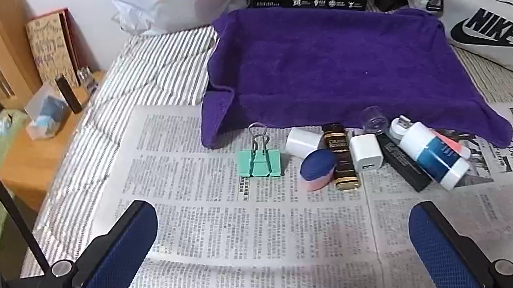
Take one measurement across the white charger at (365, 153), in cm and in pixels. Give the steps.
True span ~ 3.3 cm
Endpoints: (362, 135), (369, 167)
Span in the image = sqrt((369 - 362)**2 + (167 - 135)**2) = 33 px
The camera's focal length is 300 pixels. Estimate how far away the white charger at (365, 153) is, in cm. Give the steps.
Distance from the camera = focal length * true span / span in the image = 300 * 3.3 / 33 = 30.0 cm
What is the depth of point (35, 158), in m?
0.51
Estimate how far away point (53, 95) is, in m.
0.57
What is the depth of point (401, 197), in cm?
27.0
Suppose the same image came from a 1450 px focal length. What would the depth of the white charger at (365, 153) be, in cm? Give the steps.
Distance from the camera = focal length * true span / span in the image = 1450 * 3.3 / 33 = 145.0 cm
